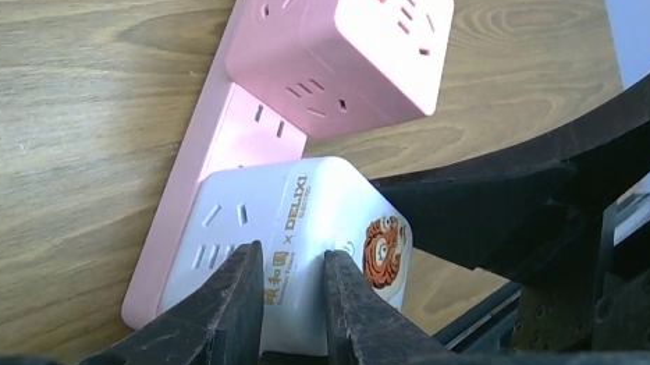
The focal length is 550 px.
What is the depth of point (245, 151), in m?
0.215
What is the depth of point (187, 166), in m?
0.210
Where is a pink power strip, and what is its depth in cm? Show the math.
Location: (234, 131)
Endpoints: (195, 107), (303, 148)
Size in the image = √((303 − 195)² + (148 − 107)²) = 116 px
Real size ≈ 4.8 cm
Distance from the camera = focal length × real size ÷ size in the image = 550 × 4.8 ÷ 116 = 22.8 cm
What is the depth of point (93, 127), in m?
0.204
